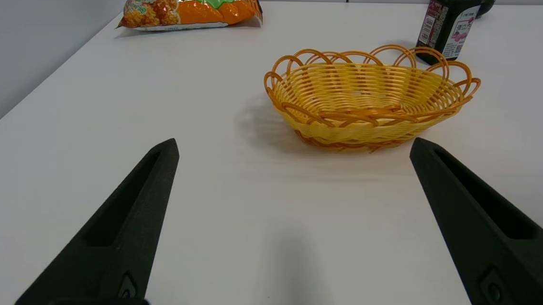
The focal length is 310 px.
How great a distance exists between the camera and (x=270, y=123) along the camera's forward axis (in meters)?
0.307

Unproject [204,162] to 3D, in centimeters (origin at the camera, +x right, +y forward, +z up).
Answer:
(-5.8, 26.5, -0.9)

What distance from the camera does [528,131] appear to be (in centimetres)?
29.2

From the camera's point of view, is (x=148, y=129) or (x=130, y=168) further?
(x=148, y=129)

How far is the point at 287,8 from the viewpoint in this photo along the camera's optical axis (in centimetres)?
57.9

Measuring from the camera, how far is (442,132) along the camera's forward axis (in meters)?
0.293

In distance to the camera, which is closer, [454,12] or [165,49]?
[454,12]

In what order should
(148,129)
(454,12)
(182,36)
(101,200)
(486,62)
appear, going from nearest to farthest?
(101,200), (148,129), (454,12), (486,62), (182,36)

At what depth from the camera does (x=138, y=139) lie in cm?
28.9

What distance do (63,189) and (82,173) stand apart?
19 mm

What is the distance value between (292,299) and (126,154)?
0.192 metres

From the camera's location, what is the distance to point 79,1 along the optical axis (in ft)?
1.485

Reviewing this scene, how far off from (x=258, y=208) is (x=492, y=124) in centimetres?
25.2

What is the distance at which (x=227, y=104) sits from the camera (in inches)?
13.14

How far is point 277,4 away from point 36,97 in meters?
0.429

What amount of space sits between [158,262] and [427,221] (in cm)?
18.5

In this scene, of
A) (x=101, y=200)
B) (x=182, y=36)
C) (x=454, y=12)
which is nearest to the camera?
(x=101, y=200)

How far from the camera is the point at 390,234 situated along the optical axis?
207 mm

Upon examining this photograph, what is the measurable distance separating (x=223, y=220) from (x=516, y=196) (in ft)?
0.730

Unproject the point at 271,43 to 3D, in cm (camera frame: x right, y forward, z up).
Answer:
(-0.1, 45.6, 16.0)

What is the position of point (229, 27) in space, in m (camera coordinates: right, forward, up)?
(-0.068, 0.504, 0.201)

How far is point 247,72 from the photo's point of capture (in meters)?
0.389

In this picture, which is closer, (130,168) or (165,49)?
(130,168)
